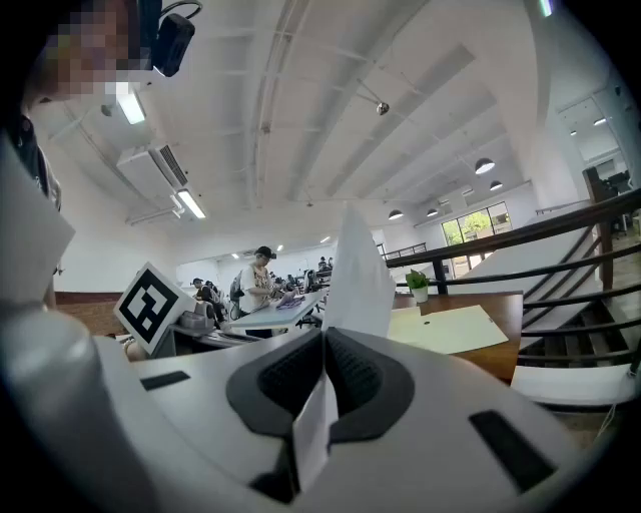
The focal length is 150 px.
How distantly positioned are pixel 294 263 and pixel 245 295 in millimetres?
3370

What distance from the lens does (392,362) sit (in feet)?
0.201

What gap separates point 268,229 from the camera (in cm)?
441.2

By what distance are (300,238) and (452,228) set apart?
602.5 cm

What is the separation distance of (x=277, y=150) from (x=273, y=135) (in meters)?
0.385

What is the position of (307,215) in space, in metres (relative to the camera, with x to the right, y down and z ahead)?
(-0.495, -1.262, 4.765)

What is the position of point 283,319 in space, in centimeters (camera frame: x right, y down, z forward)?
(-33.6, 54.6, 121.6)

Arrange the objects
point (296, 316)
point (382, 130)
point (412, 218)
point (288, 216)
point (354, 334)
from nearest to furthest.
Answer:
point (354, 334) → point (296, 316) → point (382, 130) → point (288, 216) → point (412, 218)

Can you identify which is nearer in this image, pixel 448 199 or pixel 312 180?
pixel 312 180

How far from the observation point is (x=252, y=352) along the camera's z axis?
68 millimetres

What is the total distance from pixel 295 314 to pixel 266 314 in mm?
423

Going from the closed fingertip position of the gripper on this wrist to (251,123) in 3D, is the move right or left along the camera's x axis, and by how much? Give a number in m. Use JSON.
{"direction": "left", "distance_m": 1.071}

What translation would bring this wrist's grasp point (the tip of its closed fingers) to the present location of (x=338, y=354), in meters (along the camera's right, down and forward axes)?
(0.016, 0.011, -0.019)

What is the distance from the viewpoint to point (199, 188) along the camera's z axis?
8.900 ft

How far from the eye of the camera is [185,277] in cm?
374.3

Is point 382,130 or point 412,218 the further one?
point 412,218

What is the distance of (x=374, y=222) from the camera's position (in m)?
5.534

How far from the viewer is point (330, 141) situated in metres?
2.776

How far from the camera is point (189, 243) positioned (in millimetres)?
3621

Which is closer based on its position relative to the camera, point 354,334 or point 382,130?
point 354,334

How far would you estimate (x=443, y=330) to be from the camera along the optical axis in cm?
46.4

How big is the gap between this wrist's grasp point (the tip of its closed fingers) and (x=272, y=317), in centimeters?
144.6

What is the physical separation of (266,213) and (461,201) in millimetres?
6934

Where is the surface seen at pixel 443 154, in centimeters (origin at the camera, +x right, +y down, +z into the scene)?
(346.1, -290.4, 322.4)

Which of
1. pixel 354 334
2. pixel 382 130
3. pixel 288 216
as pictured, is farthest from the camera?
pixel 288 216

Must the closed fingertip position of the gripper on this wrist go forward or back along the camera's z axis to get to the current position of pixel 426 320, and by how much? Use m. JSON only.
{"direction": "forward", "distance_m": 0.485}

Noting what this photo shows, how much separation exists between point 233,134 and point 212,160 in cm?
71.4
